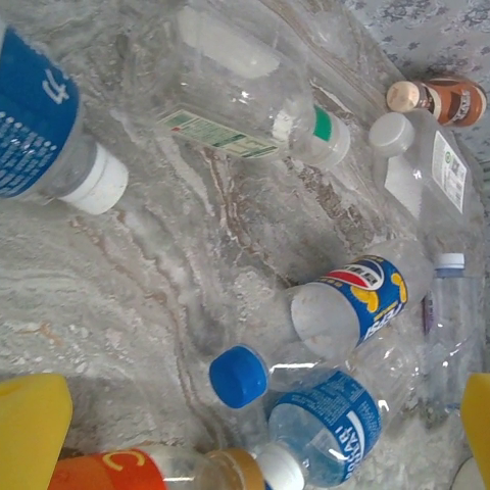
Question: To help someone find the orange-labelled bottle near [132, 472], should I tell them to look left of the blue-labelled bottle near [321, 429] in the image?
a: no
b: yes
Answer: b: yes

Question: For a time-of-flight sensor at the lens, would the blue-labelled bottle near [321, 429] or the orange-labelled bottle near [132, 472] return its echo later? Select the blue-labelled bottle near [321, 429] or the orange-labelled bottle near [132, 472].
a: the orange-labelled bottle
b: the blue-labelled bottle
Answer: b: the blue-labelled bottle

Question: Wedging a spacer between the orange-labelled bottle near [132, 472] and the blue-labelled bottle near [321, 429], should it be placed just right or left of the blue-labelled bottle near [321, 429] in the image?
a: right
b: left
Answer: b: left

